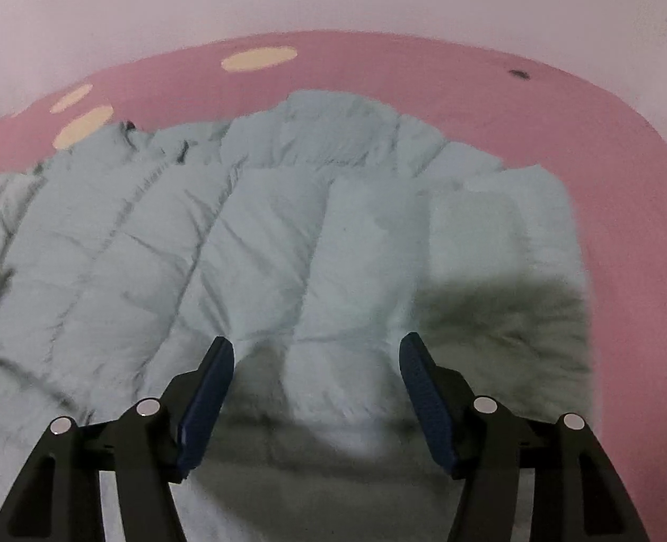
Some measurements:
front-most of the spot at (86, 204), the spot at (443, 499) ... the spot at (443, 499)
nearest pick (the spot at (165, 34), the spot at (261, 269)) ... the spot at (261, 269)
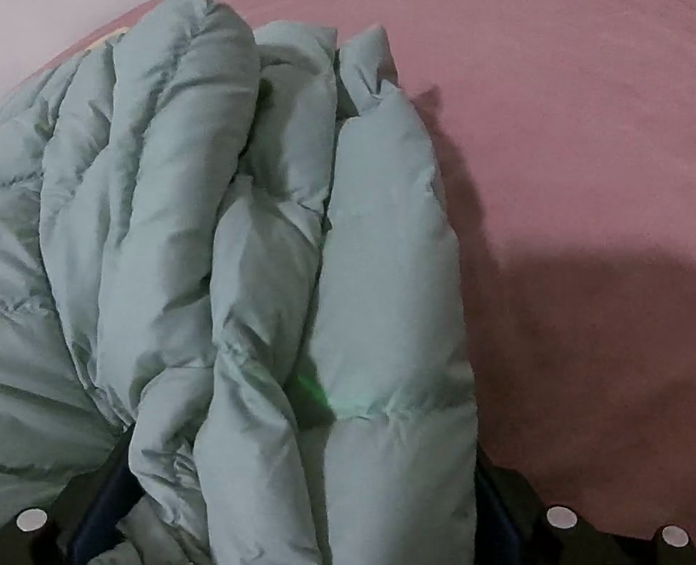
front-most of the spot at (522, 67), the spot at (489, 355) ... the spot at (489, 355)
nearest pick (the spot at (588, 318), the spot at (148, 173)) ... the spot at (148, 173)
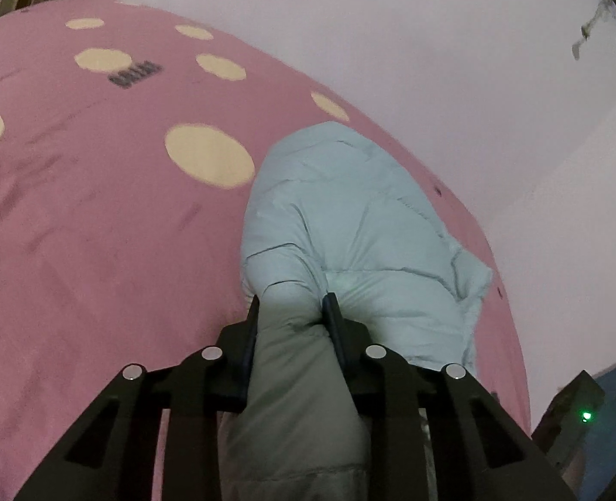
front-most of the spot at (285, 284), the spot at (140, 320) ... the spot at (285, 284)
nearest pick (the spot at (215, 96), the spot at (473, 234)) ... the spot at (215, 96)
